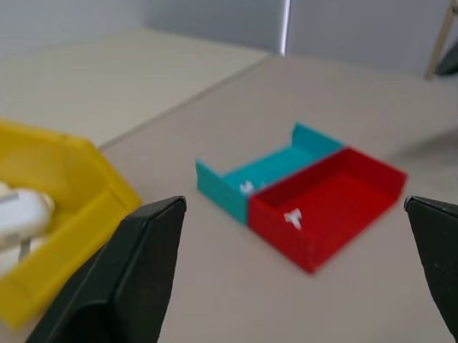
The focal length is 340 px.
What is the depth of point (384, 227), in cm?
29.5
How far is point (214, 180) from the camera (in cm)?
28.5
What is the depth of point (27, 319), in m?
0.181
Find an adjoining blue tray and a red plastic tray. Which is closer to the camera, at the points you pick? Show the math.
Adjoining blue tray: pixel (230, 190), depth ≈ 27.3 cm
Red plastic tray: pixel (347, 189), depth ≈ 33.6 cm
Depths: 27.3 < 33.6
Closer to the camera: adjoining blue tray
